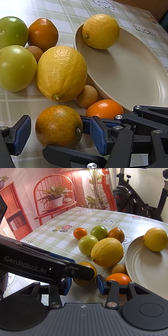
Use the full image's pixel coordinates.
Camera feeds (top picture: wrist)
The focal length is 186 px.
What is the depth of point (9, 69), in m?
0.167
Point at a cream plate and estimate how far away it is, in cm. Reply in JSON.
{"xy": [138, 77], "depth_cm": 29.9}
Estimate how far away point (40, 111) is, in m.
0.195
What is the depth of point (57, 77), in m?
0.174
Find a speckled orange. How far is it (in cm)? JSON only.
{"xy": [59, 126], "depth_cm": 14.0}
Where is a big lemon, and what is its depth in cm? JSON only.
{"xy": [62, 73], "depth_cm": 17.5}
